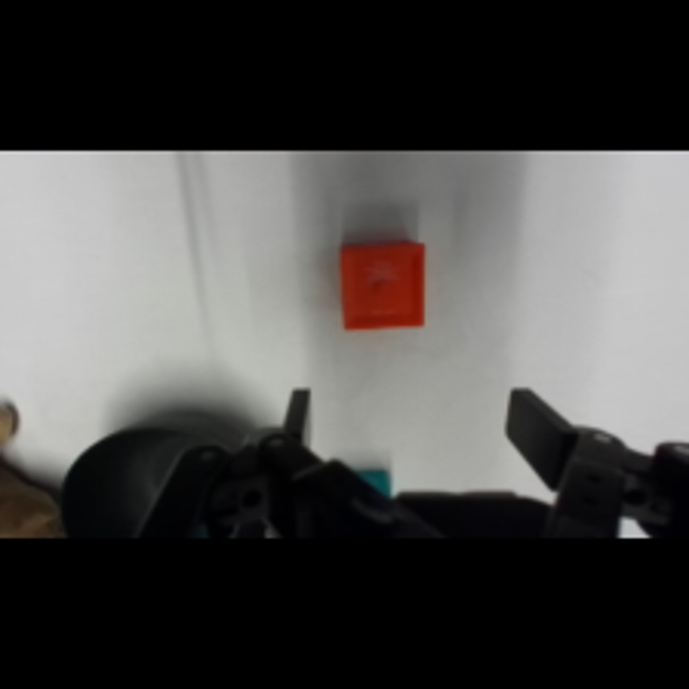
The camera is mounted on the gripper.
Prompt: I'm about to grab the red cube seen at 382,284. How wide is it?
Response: approximately 5.3 cm

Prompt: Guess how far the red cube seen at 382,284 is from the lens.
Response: approximately 24.9 cm

